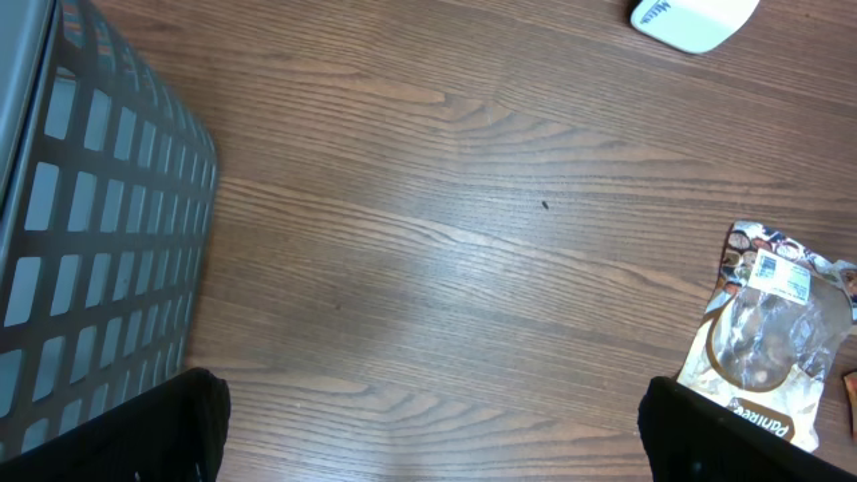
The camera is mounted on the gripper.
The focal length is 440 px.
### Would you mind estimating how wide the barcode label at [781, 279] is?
3.7 cm

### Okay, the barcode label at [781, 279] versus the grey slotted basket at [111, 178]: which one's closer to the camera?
the grey slotted basket

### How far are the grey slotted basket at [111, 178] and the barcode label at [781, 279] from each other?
56.9 cm

